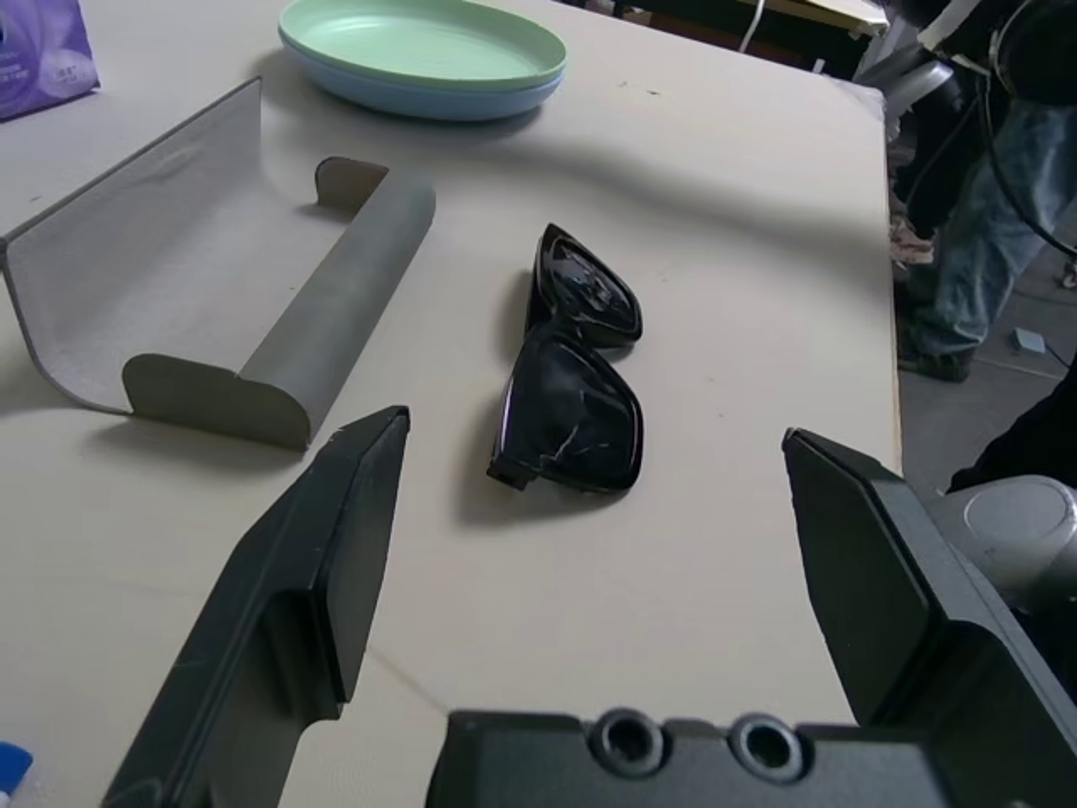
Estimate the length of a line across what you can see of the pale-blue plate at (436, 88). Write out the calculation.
Physical span ~ 15.5 cm
Opposite edges: (305, 74), (544, 101)
Apparent span = sqrt((544 - 305)**2 + (101 - 74)**2) = 241 px
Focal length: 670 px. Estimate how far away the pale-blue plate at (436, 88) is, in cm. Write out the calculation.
Distance = focal length * physical span / apparent span = 670 * 15.5 / 241 = 43.1 cm
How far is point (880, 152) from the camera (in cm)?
54.4
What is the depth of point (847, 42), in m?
1.103
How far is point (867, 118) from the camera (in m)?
0.604
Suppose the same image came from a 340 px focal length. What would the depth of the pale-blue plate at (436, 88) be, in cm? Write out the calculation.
Distance = focal length * physical span / apparent span = 340 * 15.5 / 241 = 21.9 cm
